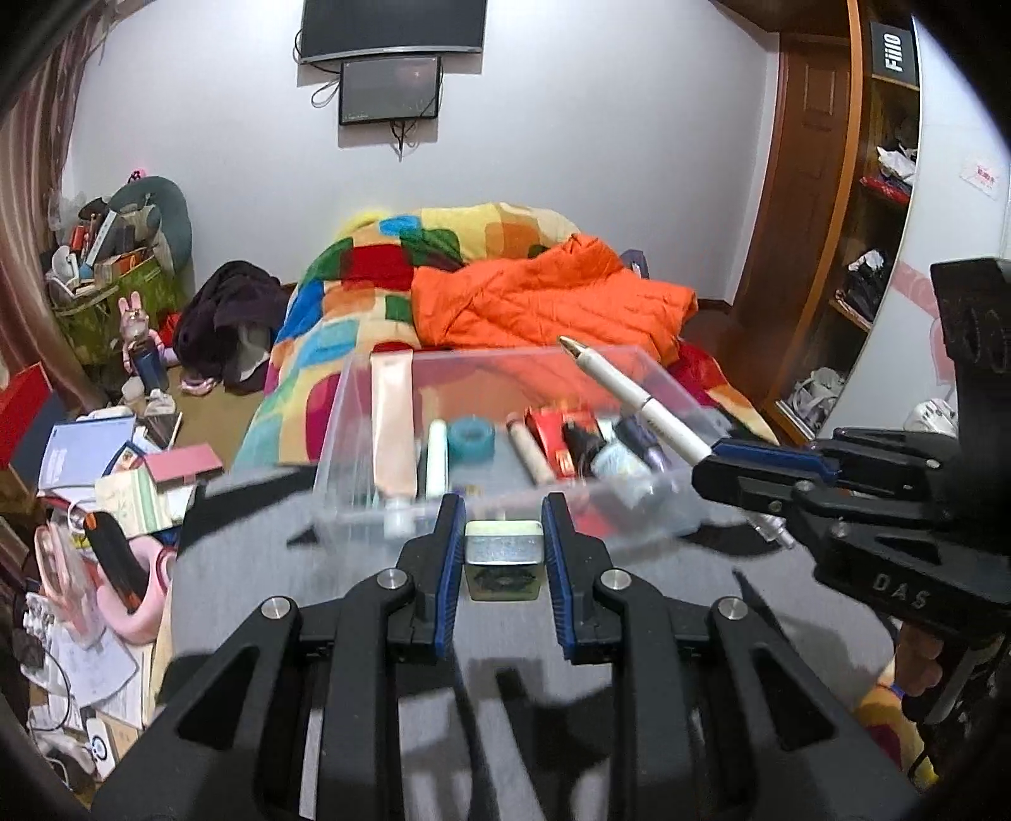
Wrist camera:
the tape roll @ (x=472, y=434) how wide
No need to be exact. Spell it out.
thirty-seven millimetres
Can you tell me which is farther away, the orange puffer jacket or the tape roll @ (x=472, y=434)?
the orange puffer jacket
